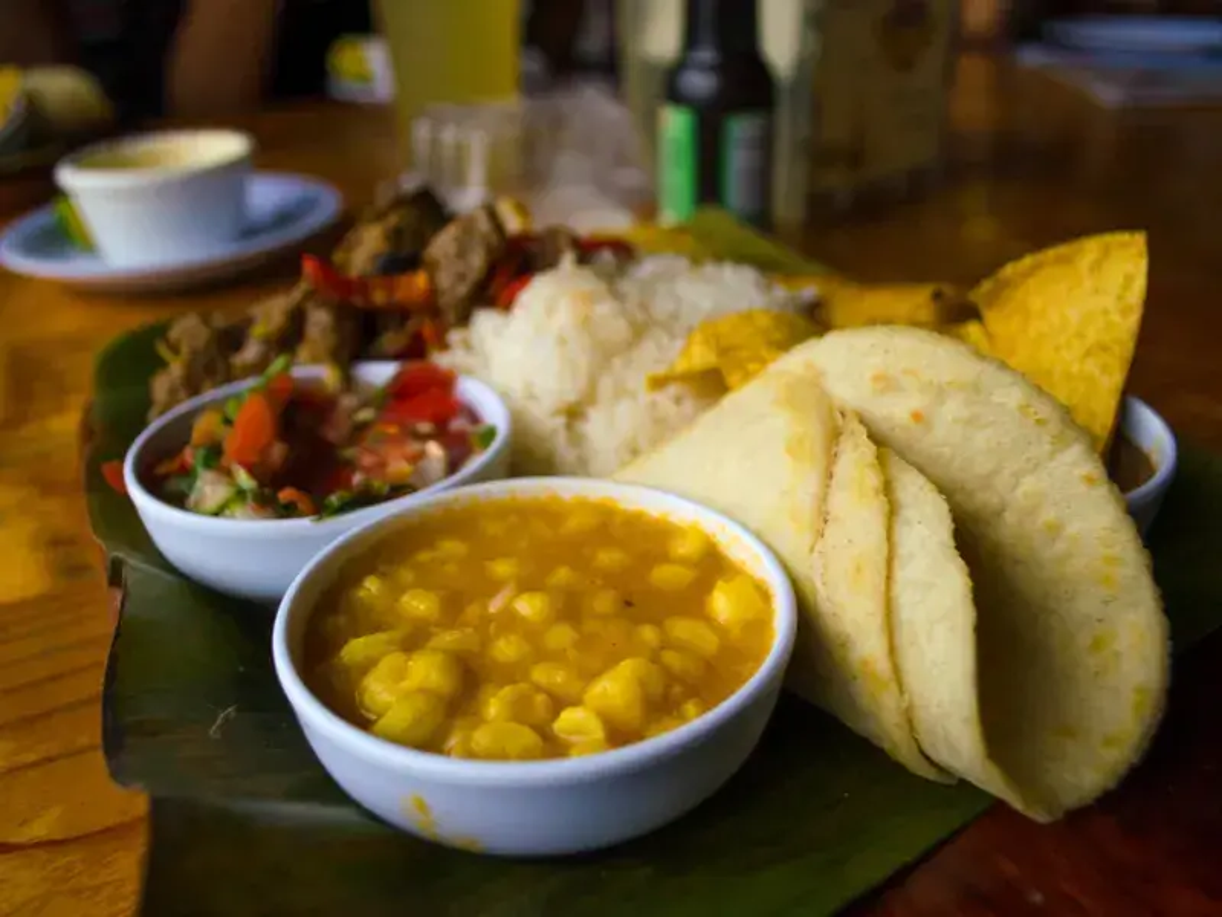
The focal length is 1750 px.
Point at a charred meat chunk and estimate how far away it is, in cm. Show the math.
Position in the image: (463, 260)
Opposite edges: (443, 317), (484, 205)
Size in pixels = sqrt((484 - 443)^2 + (317 - 205)^2) = 119 px
True size: about 3.7 cm
Depth = focal length * true size / size in pixels = 1750 * 3.7 / 119 = 54.4 cm
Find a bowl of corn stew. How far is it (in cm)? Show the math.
Position in the image: (538, 662)
Opposite edges: (281, 685), (790, 639)
Size in pixels = sqrt((790 - 281)^2 + (685 - 639)^2) = 511 px
True size: about 10.6 cm
Depth = focal length * true size / size in pixels = 1750 * 10.6 / 511 = 36.3 cm
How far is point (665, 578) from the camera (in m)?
0.388
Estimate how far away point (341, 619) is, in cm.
38.0
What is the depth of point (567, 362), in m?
0.507
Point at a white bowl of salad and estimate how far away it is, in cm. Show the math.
Position in the image: (304, 465)
Opposite edges: (139, 514), (506, 407)
Size in pixels = sqrt((506 - 139)^2 + (514 - 407)^2) = 382 px
True size: about 9.9 cm
Depth = focal length * true size / size in pixels = 1750 * 9.9 / 382 = 45.4 cm
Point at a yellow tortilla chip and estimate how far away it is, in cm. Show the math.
Position in the image: (1071, 321)
Opposite edges: (1068, 243), (1095, 448)
Size in pixels = sqrt((1095 - 1068)^2 + (448 - 243)^2) = 207 px
True size: about 5.2 cm
Depth = focal length * true size / size in pixels = 1750 * 5.2 / 207 = 44.0 cm
